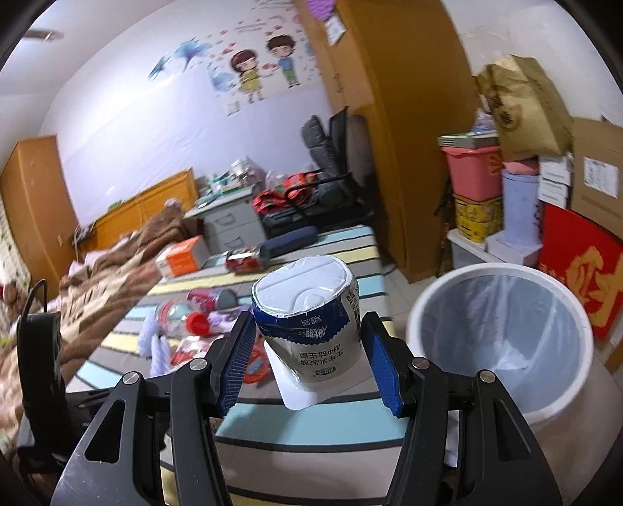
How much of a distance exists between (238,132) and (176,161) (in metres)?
0.50

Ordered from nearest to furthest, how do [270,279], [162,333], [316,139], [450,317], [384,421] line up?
[270,279] < [384,421] < [450,317] < [162,333] < [316,139]

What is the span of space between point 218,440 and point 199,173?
1677 millimetres

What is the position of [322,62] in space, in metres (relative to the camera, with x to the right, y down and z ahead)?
(0.104, -1.171, 1.076)

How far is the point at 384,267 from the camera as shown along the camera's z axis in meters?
1.23

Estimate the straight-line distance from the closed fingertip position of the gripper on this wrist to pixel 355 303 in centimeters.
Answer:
3.8

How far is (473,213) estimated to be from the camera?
29.28 inches

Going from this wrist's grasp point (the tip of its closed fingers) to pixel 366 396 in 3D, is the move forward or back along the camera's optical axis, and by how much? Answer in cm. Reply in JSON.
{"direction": "forward", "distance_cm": 5.8}

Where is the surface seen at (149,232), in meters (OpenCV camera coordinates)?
(-0.853, -0.140, 1.113)

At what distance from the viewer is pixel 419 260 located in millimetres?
1012

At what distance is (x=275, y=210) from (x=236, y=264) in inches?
23.18

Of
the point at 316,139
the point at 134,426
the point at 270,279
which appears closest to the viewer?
the point at 134,426

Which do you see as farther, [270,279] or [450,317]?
[450,317]

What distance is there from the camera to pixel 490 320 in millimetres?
277

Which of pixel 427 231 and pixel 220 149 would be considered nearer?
pixel 427 231

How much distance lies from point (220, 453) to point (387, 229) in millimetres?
1101

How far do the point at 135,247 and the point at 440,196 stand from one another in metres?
1.57

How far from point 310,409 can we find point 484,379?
0.18 m

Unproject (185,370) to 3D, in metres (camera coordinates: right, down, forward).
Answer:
(-0.041, 0.038, 0.068)

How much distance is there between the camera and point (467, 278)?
0.903 ft

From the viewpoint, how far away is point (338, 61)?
85.6 cm

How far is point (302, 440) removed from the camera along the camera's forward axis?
0.16 meters

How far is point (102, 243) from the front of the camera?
59.17 inches

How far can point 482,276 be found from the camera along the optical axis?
270 mm

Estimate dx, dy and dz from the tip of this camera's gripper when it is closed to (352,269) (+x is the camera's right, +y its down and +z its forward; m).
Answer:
(0.077, -0.018, 0.263)

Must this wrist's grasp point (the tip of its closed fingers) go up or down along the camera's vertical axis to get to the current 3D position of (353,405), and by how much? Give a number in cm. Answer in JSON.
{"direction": "down", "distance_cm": 9.5}

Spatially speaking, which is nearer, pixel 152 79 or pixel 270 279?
pixel 270 279
